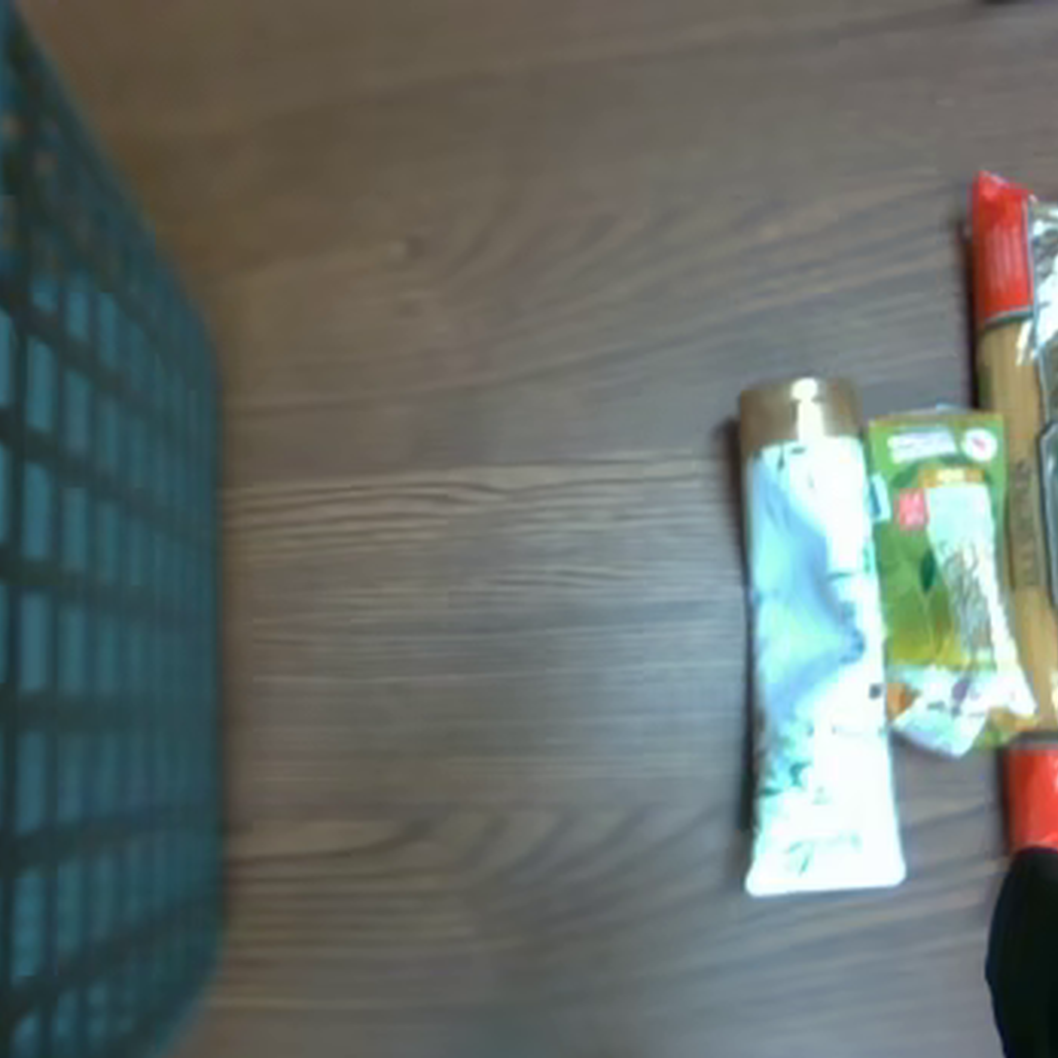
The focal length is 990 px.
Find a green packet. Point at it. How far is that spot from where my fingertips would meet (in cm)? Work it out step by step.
Where the fingertips would meet: at (441, 901), depth ≈ 9.5 cm
Green packet: at (958, 684), depth ≈ 38.8 cm
Forward = object depth - fingertip depth = 38.8 - 9.5 = 29.3 cm
Right of the fingertips ≈ 20.1 cm
Down from the fingertips ≈ 1.9 cm
Distance = √(forward² + right² + down²) = √(29.3² + 20.1² + 1.9²) = 35.6 cm
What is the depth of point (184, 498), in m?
0.396
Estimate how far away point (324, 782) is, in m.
0.461
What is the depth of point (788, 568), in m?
0.411
